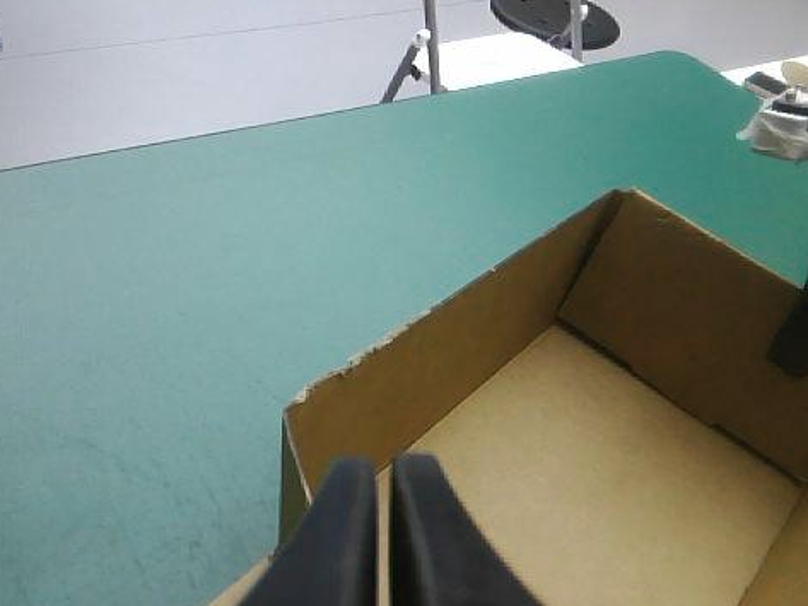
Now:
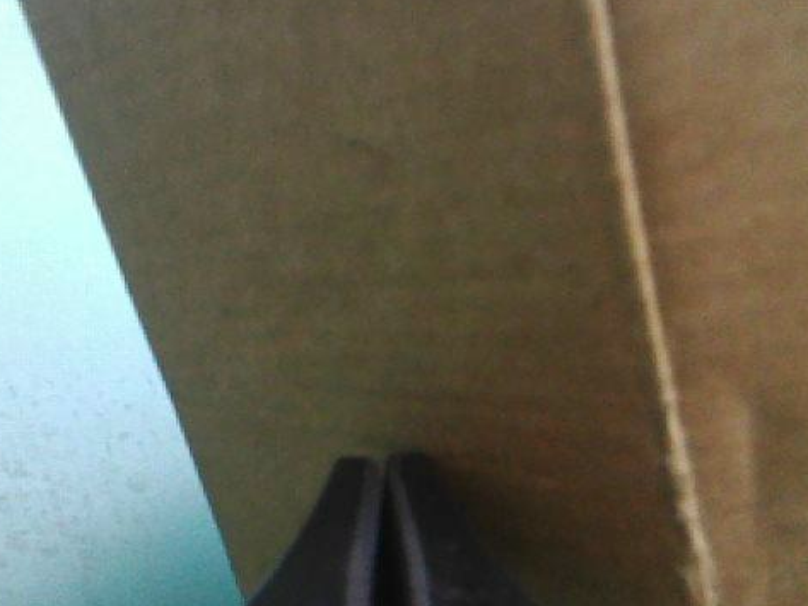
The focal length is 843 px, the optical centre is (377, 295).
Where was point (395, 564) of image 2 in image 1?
on the gripper
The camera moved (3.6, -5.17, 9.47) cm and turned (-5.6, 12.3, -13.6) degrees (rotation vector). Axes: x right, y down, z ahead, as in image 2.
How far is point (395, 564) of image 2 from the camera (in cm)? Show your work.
Match in image 1: it moves with the camera, so can't triangulate
Depth ≈ 9.6 cm
